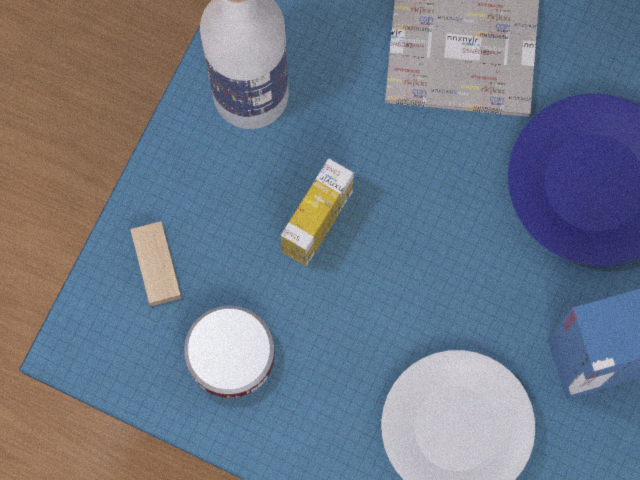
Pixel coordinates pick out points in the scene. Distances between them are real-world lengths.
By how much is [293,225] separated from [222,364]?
14.8 centimetres

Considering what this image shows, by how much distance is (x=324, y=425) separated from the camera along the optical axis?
162.6cm

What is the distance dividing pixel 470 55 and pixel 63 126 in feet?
2.891

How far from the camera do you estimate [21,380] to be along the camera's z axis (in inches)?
91.79

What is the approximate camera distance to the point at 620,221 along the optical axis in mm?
1667

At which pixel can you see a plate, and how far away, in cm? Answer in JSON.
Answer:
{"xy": [458, 420], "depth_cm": 162.3}

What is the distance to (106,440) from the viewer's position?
7.587 ft

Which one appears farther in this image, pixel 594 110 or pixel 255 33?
pixel 594 110

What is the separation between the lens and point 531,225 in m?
1.654

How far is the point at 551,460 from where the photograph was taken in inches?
63.69

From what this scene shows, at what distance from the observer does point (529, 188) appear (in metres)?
1.668

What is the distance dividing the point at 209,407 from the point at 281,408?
0.069 metres

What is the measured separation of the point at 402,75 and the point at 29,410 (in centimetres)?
88.3

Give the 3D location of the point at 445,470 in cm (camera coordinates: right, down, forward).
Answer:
(11.9, 21.8, 161.1)

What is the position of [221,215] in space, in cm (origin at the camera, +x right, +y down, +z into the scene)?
(-9.7, -2.4, 167.3)

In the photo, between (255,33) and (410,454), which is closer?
(255,33)

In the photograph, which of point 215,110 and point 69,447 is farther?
point 69,447

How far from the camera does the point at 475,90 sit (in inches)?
66.62

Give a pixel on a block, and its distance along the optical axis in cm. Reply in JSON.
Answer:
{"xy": [155, 263], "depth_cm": 164.6}
